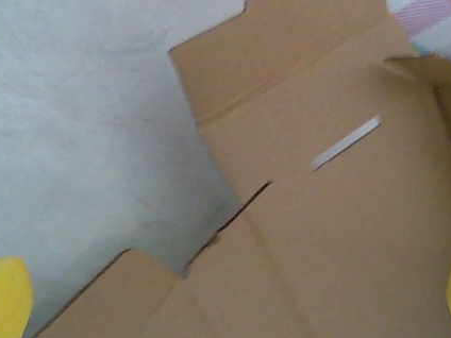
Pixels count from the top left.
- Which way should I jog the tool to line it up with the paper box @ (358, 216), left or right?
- For the paper box @ (358, 216), it's right.
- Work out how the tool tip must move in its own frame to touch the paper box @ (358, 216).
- Move 8.0 cm to the right, 10.3 cm down and 14.8 cm forward.
